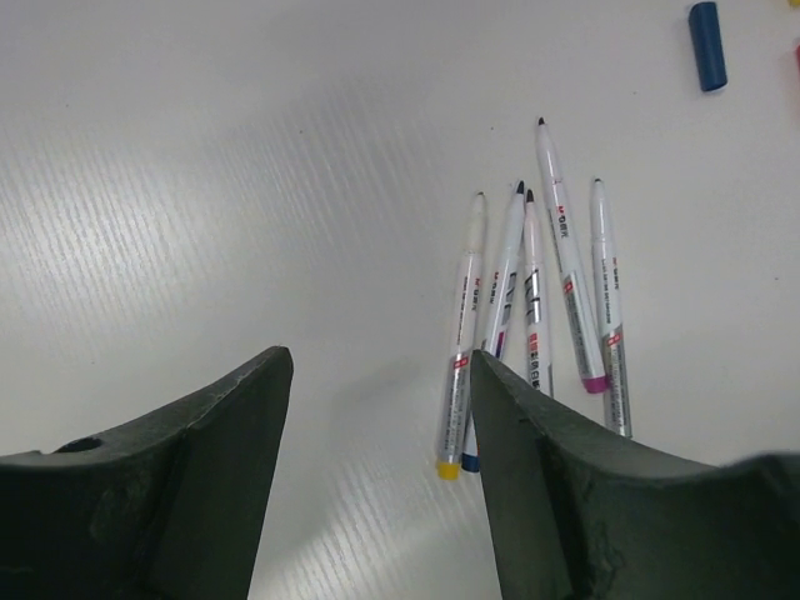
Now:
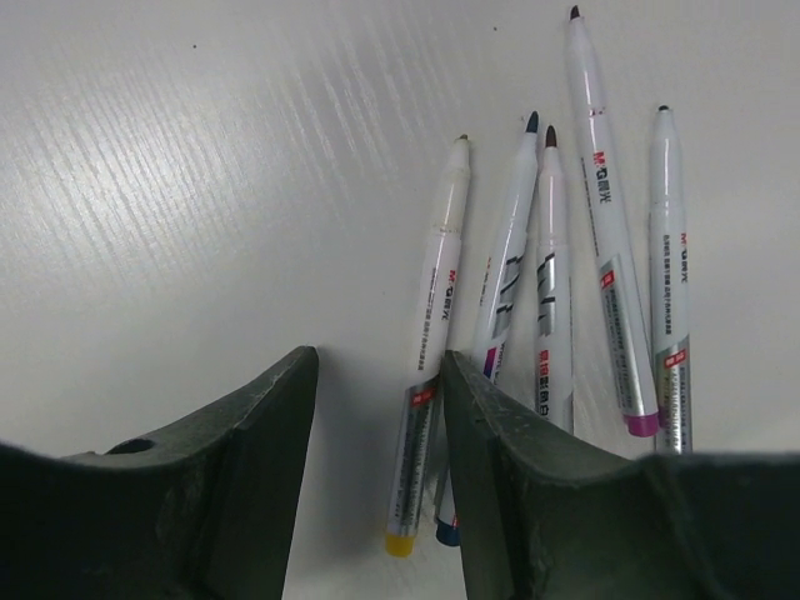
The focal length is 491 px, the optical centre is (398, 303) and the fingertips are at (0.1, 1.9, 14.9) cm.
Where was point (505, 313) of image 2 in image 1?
[509, 308]
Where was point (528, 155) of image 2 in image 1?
[518, 208]
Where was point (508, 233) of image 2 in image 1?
[507, 257]
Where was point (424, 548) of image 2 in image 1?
[463, 474]
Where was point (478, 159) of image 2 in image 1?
[489, 207]
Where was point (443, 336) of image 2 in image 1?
[472, 321]
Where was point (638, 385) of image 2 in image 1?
[591, 357]
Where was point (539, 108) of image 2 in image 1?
[523, 178]
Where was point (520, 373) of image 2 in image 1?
[518, 348]
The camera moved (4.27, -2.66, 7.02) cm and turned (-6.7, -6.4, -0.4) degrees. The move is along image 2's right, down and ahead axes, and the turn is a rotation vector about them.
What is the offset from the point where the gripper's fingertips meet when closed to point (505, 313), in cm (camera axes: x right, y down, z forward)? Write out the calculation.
In image 1: (509, 308)
Lens distortion: small
With the camera's turn undone = (509, 308) rotated by (6.7, 6.4, 0.4) degrees = (569, 251)
Parallax in x = 569 - 505 = 64 px
Pixels from centre = 569 - 398 = 171 px
Depth = (focal length * move right - pixels from centre * move ahead) / parallax = (491 * 4.27 - 171 * 7.02) / 64 = (2096.57 - 1200.42) / 64 = 896.15 / 64 = 14.0 cm
Right of the camera = (x - centre x) * depth / focal length = (505 - 398) * 14.0 / 491 = 3.1 cm
Down from the camera = (y - centre y) * depth / focal length = (313 - 303) * 14.0 / 491 = 0.3 cm
From the fingertips = (right, down, depth) - fingertips = (3.1, 0.3, 14.0) - (0.1, 1.9, 14.9) = (3.0, -1.6, -0.9) cm
Between the fingers? maybe
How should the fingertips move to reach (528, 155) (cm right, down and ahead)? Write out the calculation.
In image 1: (518, 208)
Lens distortion: small
With the camera's turn undone = (518, 208) rotated by (6.7, 6.4, 0.4) degrees = (584, 143)
Parallax in x = 584 - 528 = 56 px
Pixels from centre = 584 - 398 = 186 px
Depth = (focal length * move right - pixels from centre * move ahead) / parallax = (491 * 4.27 - 186 * 7.02) / 56 = (2096.57 - 1305.72) / 56 = 790.85 / 56 = 14.1 cm
Right of the camera = (x - centre x) * depth / focal length = (528 - 398) * 14.1 / 491 = 3.7 cm
Down from the camera = (y - centre y) * depth / focal length = (155 - 303) * 14.1 / 491 = -4.3 cm
From the fingertips = (right, down, depth) - fingertips = (3.7, -4.3, 14.1) - (0.1, 1.9, 14.9) = (3.6, -6.2, -0.8) cm
Between the fingers? no
